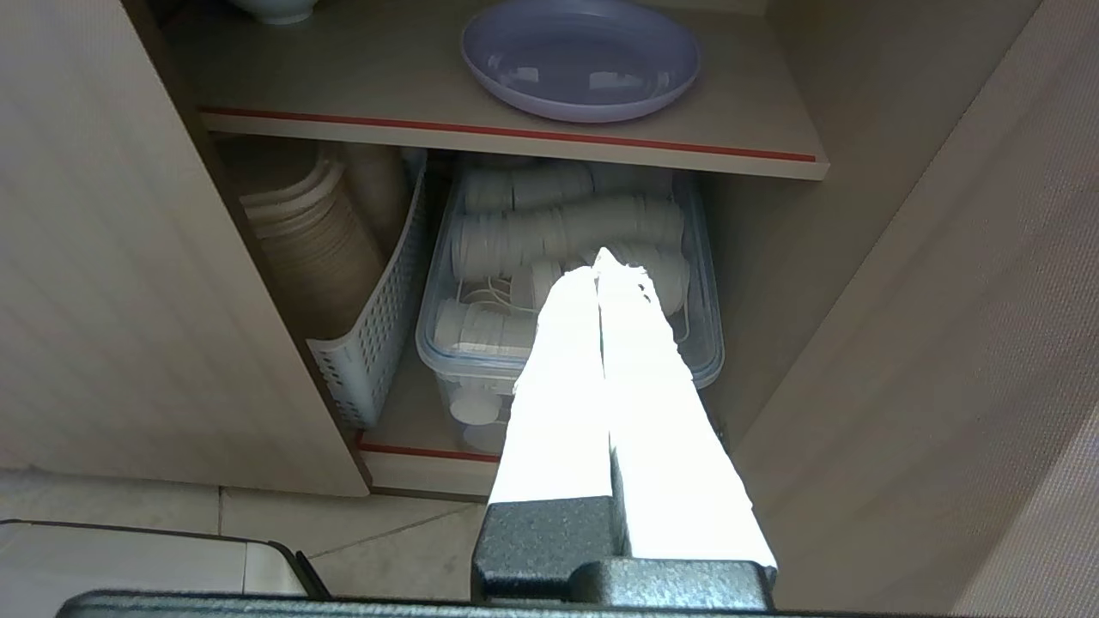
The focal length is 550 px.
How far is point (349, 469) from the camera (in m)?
0.612
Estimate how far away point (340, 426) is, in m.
0.545
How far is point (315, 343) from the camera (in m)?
0.536
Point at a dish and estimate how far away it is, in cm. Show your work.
Position in the image: (580, 57)
Endpoints: (465, 61), (700, 61)
Apparent span = 700 − 465 = 235 px
Actual span ≈ 19.4 cm
Distance = focal length × actual span ÷ apparent span = 550 × 19.4 ÷ 235 = 45.4 cm
